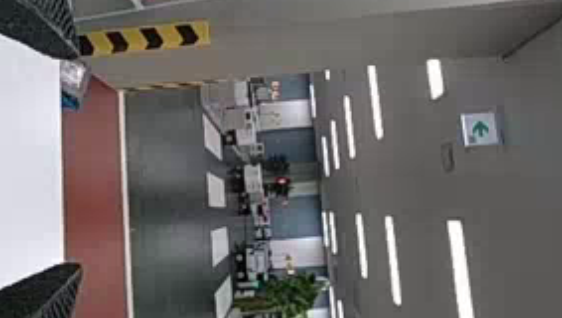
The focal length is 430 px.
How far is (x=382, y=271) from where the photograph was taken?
7.298m

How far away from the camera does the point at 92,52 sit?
225.3cm

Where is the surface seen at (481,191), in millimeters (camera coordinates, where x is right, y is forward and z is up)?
(1590, 3553, -262)

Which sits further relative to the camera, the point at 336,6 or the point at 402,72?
the point at 402,72

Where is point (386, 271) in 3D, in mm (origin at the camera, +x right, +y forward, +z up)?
(1682, 7096, -1813)

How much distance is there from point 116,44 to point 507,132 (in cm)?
262.2

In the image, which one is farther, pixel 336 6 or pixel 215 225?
pixel 215 225

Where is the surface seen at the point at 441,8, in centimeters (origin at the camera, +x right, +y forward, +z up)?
(80.5, 223.0, 75.6)

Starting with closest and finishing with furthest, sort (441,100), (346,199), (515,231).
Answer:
1. (515,231)
2. (441,100)
3. (346,199)

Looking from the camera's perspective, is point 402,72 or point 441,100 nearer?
point 441,100

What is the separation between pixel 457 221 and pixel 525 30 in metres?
1.954

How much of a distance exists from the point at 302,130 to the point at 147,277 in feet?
28.104

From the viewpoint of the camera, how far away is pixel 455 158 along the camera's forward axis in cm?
399.7

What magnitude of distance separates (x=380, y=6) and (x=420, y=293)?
13.453 feet

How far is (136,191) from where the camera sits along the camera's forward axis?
3453 millimetres

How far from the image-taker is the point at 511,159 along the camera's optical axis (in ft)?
10.063

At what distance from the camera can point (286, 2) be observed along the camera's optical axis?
2226 mm

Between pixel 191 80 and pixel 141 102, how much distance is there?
1.156 metres

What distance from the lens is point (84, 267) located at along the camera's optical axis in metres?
2.464

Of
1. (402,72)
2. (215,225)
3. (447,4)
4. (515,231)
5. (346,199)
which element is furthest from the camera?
(346,199)

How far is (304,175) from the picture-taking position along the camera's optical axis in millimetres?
11807

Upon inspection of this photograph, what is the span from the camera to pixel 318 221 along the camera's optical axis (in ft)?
38.414

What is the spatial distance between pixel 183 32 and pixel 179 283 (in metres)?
3.109
